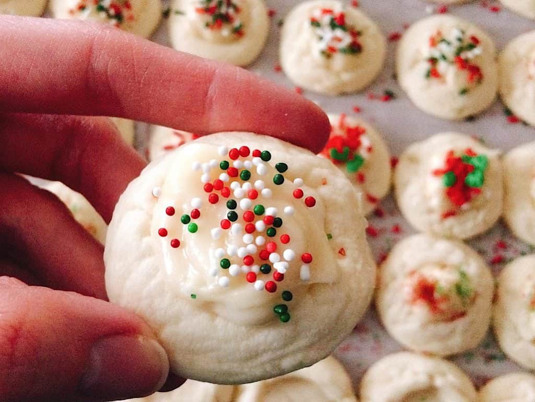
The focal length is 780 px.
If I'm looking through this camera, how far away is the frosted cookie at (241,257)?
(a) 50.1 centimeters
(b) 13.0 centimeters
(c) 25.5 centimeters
b
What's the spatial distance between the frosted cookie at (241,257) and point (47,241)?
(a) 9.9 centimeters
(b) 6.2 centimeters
b
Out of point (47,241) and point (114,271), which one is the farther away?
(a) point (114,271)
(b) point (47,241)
b
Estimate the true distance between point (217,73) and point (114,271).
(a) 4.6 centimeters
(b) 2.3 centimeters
a
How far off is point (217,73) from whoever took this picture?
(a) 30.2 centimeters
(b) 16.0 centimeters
b
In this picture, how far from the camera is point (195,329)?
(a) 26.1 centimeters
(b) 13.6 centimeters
b
